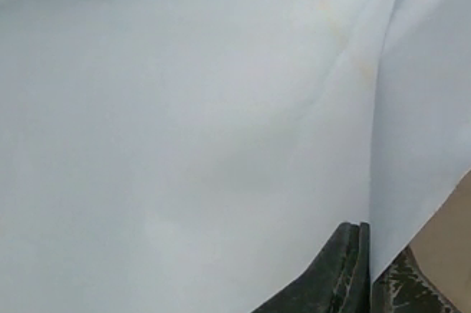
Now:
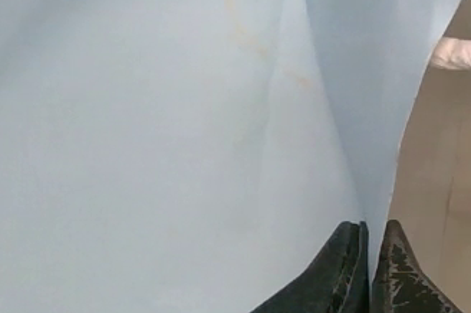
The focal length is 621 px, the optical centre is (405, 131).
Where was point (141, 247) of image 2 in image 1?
[168, 179]
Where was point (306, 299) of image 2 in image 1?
on the gripper
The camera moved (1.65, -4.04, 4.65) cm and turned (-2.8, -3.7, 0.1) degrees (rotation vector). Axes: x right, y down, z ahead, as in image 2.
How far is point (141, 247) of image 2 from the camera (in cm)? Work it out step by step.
Match in image 1: (168, 179)
Lens distortion: small
Corrected for the turn = (168, 179) rotated by (2.8, 3.7, -0.1) degrees = (213, 148)
Disparity in y = 148 - 247 = -99 px
Pixels from centre = 148 - 131 = 17 px
Depth = (focal length * move down - pixels from centre * move ahead) / disparity = (621 * (-4.04) - 17 * 4.65) / (-99) = (-2508.84 - 79.05) / (-99) = -2587.89 / (-99) = 26.1 cm
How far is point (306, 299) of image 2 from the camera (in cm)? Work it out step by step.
Match in image 1: it moves with the camera, so can't triangulate
Depth ~ 9.3 cm
